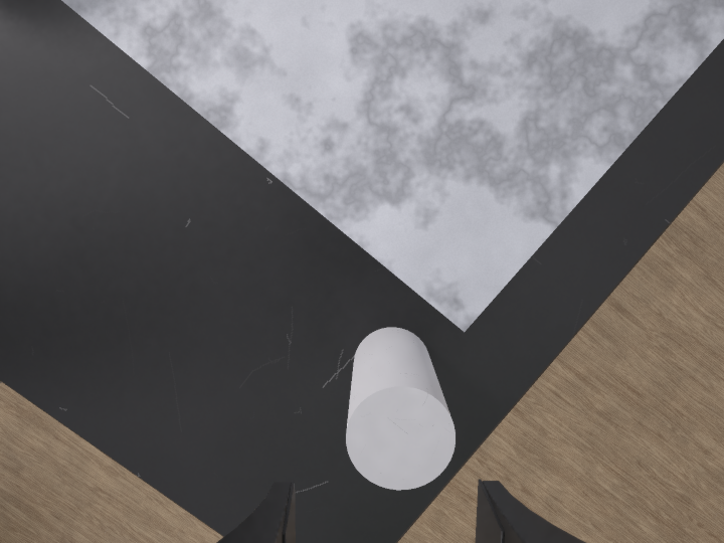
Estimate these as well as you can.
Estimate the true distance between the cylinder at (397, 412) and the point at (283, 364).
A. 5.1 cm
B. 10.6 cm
B
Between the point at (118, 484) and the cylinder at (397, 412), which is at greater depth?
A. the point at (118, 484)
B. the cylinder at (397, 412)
A
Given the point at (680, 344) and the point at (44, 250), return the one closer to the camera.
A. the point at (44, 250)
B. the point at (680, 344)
A
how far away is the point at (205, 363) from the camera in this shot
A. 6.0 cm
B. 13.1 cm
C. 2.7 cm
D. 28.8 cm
D
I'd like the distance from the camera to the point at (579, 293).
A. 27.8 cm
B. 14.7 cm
A
